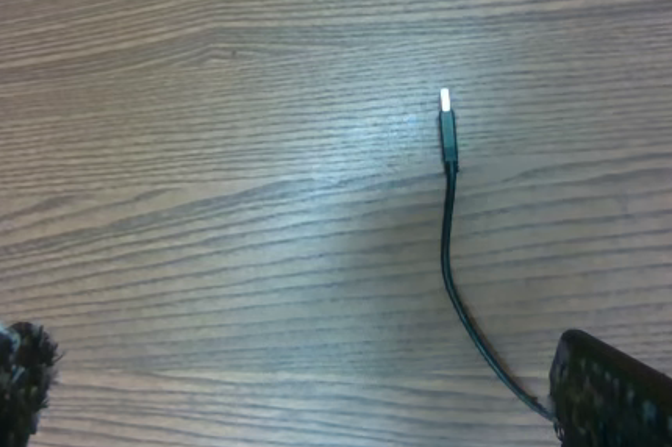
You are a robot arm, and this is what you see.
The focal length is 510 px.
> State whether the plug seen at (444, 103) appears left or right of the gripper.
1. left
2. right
2
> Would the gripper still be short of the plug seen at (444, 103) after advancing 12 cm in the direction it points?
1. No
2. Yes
2
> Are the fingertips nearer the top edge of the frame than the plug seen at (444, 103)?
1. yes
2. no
2
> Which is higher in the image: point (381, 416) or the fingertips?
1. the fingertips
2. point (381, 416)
1
